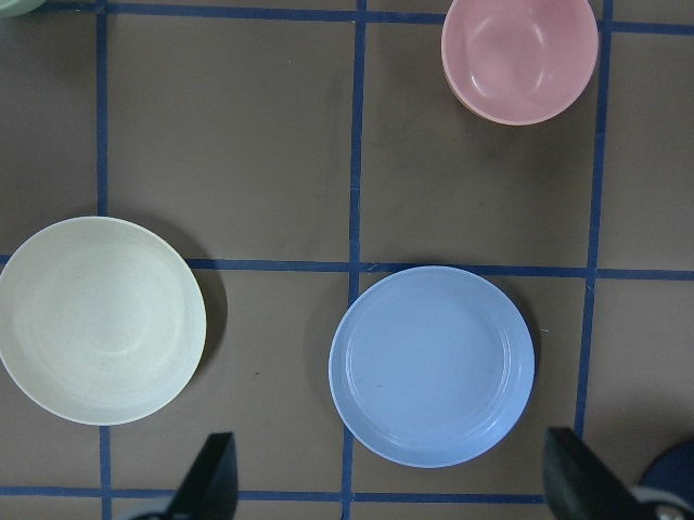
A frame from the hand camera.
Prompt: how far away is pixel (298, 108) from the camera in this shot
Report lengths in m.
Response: 0.487 m

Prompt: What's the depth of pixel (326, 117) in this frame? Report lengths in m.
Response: 0.489 m

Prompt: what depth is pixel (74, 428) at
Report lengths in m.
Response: 0.511 m

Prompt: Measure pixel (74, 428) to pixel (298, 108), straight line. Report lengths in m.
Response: 0.393 m

